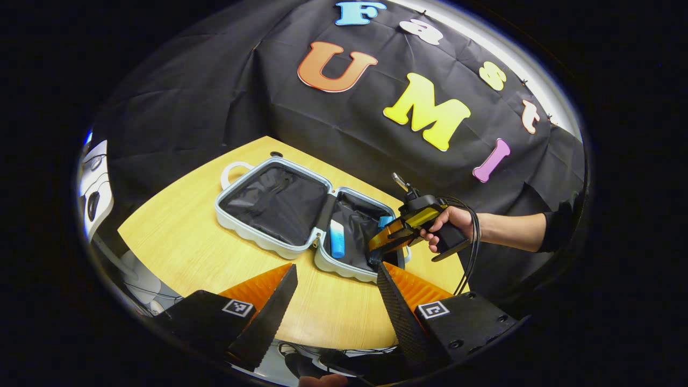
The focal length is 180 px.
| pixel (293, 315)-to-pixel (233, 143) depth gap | 49.2 centimeters |
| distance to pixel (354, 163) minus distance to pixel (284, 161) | 25.2 centimeters |
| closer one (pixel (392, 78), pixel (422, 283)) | Pixel (422, 283) |
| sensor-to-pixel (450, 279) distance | 47.7 centimeters |
